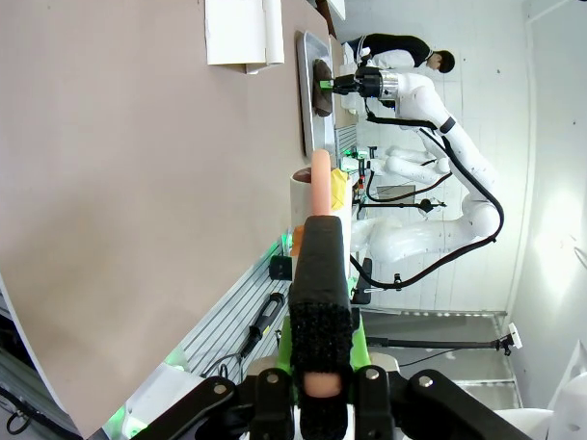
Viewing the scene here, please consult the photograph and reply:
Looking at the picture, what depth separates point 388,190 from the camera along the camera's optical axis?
2.951 meters

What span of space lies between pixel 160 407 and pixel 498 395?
3.560m

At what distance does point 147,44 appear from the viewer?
32.3 centimetres

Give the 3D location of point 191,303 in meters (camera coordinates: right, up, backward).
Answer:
(-0.132, -0.108, -0.431)

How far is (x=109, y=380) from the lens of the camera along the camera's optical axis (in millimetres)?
285

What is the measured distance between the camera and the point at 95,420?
0.260 meters

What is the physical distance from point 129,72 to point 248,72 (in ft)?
0.943

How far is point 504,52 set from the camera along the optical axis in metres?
3.070

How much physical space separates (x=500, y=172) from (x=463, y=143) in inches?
126.38

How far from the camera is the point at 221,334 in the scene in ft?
2.514

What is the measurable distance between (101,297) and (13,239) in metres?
0.108

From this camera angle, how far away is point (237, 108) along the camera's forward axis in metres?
0.536

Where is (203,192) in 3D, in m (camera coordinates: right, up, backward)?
(-0.120, 0.037, -0.457)

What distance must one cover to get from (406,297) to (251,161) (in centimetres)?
412.0

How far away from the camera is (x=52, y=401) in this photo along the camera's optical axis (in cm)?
24.7

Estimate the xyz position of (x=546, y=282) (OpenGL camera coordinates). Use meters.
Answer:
(2.475, -0.609, -2.768)

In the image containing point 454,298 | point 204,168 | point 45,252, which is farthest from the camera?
point 454,298

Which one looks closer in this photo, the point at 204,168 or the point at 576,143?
the point at 204,168

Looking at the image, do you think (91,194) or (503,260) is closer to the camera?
(91,194)

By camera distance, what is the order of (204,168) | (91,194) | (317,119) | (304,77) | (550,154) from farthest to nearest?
(550,154)
(317,119)
(304,77)
(204,168)
(91,194)

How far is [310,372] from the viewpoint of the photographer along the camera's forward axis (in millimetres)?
101

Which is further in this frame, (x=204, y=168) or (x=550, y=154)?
(x=550, y=154)

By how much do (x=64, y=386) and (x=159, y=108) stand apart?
30.0 centimetres
